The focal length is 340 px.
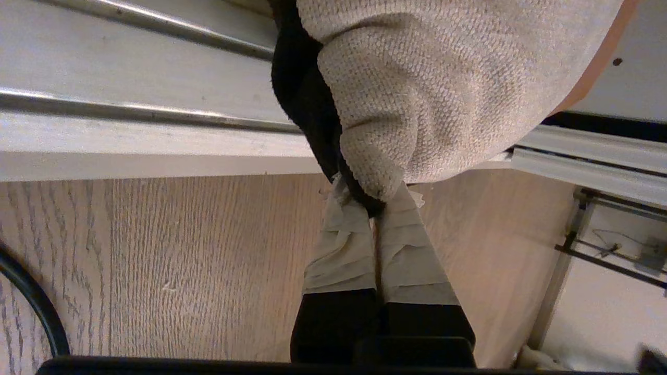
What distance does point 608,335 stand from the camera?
80.36 inches

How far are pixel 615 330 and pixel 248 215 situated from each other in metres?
2.587

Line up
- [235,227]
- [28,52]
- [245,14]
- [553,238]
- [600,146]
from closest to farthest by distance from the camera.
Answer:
[28,52] < [245,14] < [235,227] < [600,146] < [553,238]

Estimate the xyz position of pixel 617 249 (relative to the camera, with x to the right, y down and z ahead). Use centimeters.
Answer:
(163.8, 33.6, 193.2)

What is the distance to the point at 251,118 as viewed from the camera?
8.44 inches

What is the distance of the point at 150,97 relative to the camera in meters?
0.169

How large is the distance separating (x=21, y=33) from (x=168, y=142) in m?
0.071

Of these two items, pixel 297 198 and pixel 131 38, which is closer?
pixel 131 38

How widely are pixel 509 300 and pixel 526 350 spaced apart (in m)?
1.167

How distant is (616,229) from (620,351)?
2.493 ft

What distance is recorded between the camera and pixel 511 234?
3.731 feet

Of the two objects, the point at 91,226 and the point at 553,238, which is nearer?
the point at 91,226

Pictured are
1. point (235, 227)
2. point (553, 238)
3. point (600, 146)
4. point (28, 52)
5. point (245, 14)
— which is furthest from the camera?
point (553, 238)

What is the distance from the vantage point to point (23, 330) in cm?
21.1

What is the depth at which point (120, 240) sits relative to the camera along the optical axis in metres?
0.242

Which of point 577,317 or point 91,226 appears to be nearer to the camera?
point 91,226

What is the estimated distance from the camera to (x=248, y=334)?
1.174 ft

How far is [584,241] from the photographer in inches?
80.60

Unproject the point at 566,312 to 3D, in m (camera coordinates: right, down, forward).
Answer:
(1.518, 0.794, 2.191)

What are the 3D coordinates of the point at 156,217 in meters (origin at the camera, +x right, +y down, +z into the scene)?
(-0.136, 0.020, 0.257)

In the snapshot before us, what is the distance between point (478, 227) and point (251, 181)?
0.722 meters

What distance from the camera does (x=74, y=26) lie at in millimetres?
140

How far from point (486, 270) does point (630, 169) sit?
63.7cm
